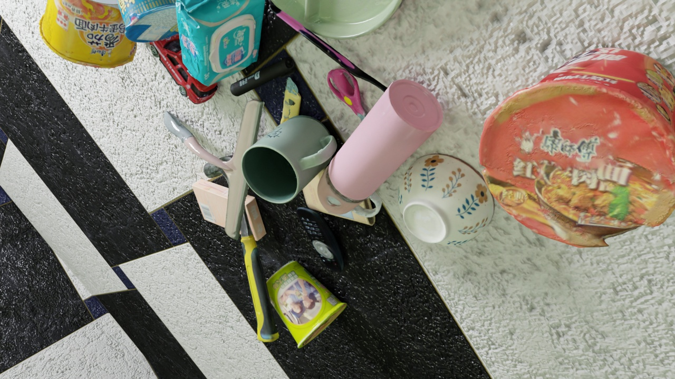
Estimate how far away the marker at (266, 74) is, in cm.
65.4
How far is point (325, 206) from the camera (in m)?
0.678
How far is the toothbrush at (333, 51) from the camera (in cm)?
53.6
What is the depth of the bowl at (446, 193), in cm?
55.8
